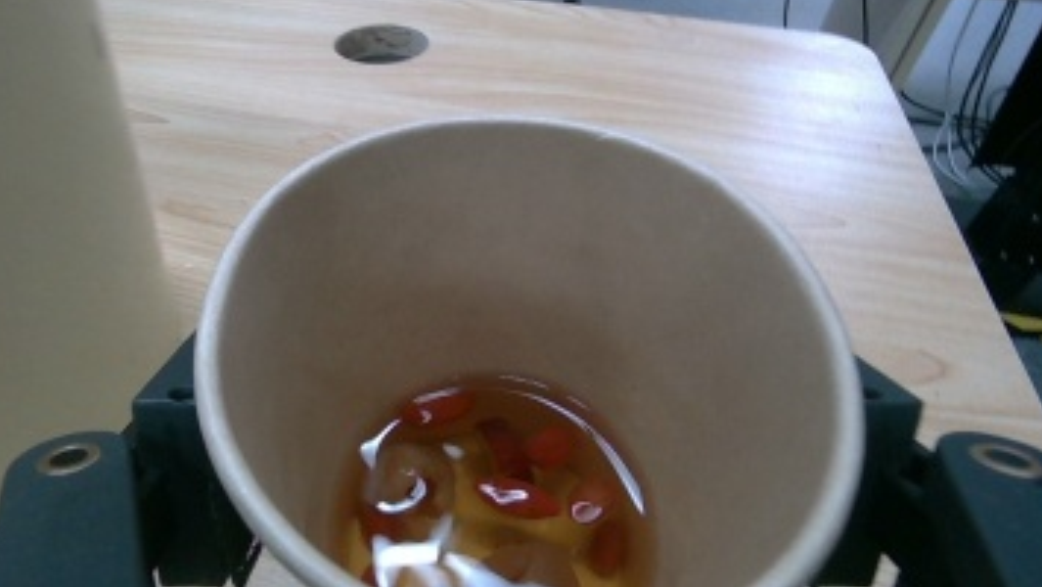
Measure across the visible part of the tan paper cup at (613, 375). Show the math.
Actual span ~ 7.0 cm
Endpoints: (198, 375), (855, 375)
Apparent span = 855 - 198 = 657 px
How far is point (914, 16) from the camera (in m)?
1.191
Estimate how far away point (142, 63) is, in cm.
32.0
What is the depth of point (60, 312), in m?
0.131
